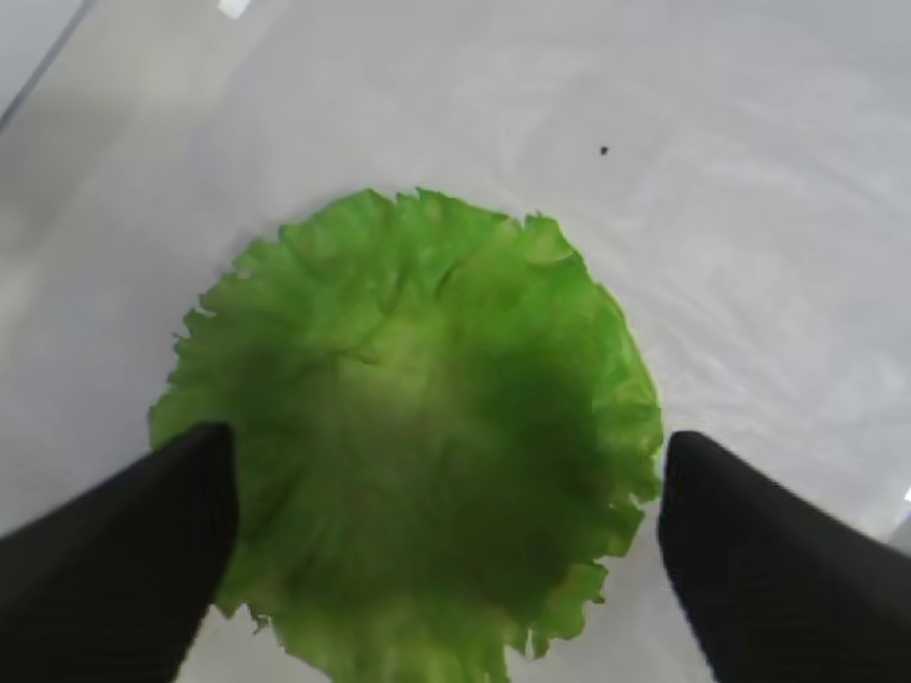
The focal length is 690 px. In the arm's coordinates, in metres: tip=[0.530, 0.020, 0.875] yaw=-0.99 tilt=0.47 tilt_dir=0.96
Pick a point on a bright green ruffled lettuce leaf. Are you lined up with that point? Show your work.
Bright green ruffled lettuce leaf: pixel (412, 441)
Spot straight below the gripper: (488, 436)
Offset right in the picture ≈ -0.018 m
Offset up in the picture ≈ -0.002 m
Picture right, in the arm's axes = (cos(yaw), sin(yaw)) = (cos(-0.99), sin(-0.99)) = (0.549, -0.836)
Picture up, in the arm's axes = (-sin(yaw), cos(yaw)) = (0.836, 0.549)
Move = offset right × picture right + offset up × picture up = -0.018 × (0.549, -0.836) + (-0.002) × (0.836, 0.549) = (-0.012, 0.014) m
New position = tip + move = (0.530, 0.020) + (-0.012, 0.014) = (0.518, 0.034) m
Length of the move = √((-0.012)² + 0.014²) = 0.018 m
Lined up (within 0.02 m)? 0.018 < 0.02, so yes
